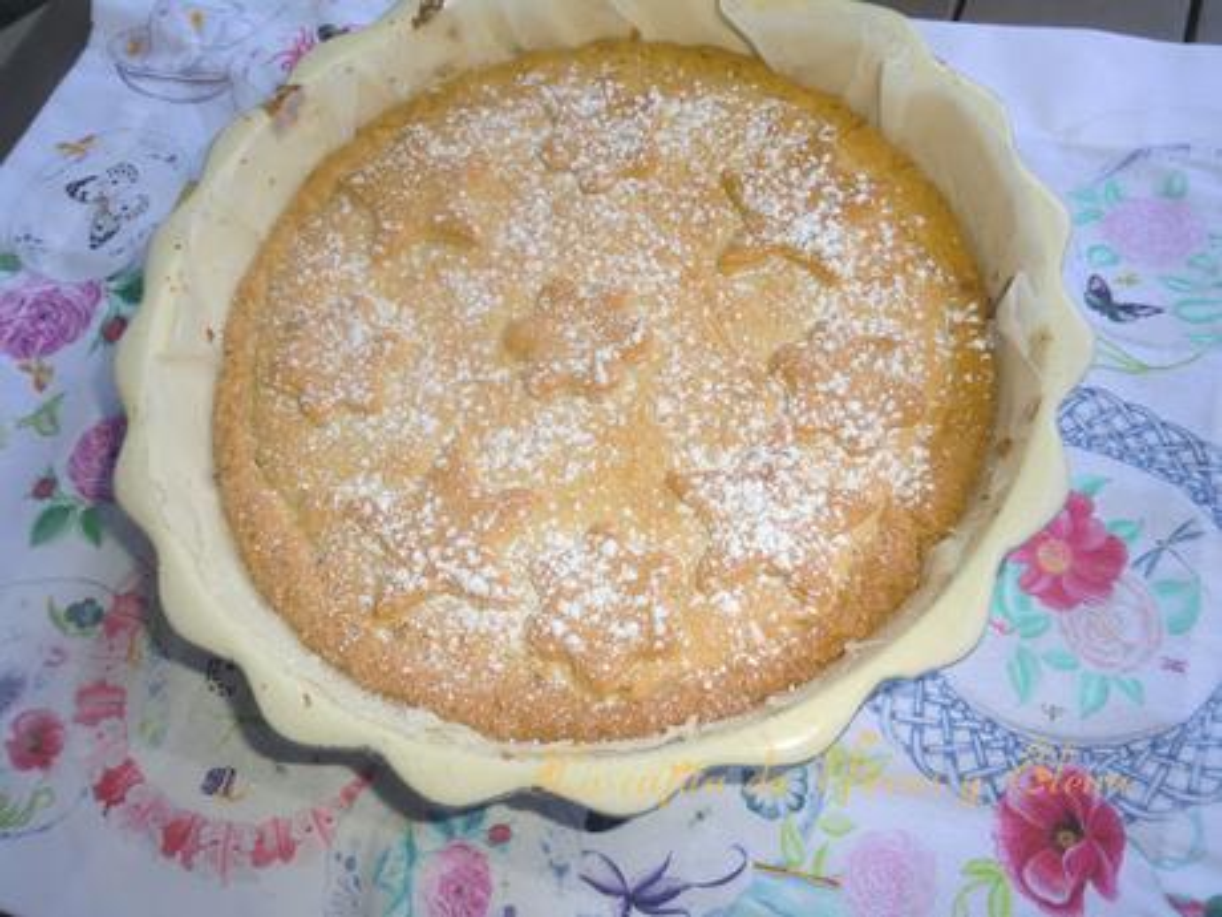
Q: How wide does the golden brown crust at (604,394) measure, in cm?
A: 23.5
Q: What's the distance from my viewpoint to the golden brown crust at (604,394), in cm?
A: 52.4
